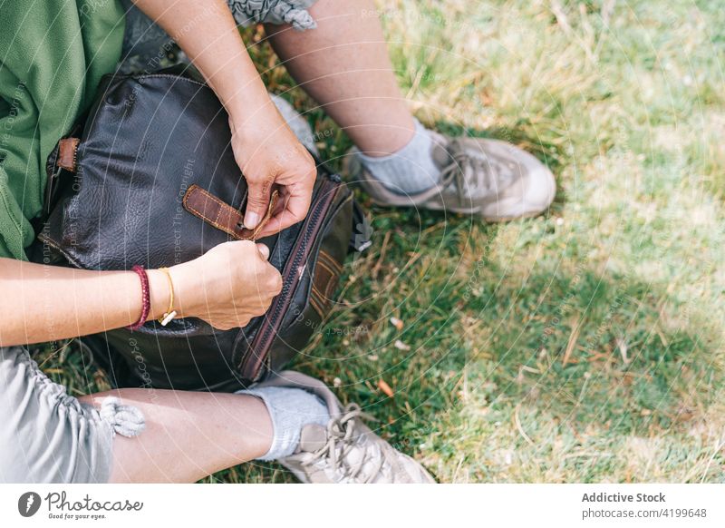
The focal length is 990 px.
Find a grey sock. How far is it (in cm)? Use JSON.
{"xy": [289, 416], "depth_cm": 117.9}
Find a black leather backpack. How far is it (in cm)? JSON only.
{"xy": [176, 218], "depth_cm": 103.2}
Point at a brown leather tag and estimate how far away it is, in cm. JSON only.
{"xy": [224, 213], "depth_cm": 104.5}
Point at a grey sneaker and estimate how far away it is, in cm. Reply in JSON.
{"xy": [474, 180], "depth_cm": 127.7}
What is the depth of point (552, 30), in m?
1.331
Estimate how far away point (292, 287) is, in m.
1.093
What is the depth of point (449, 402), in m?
1.260
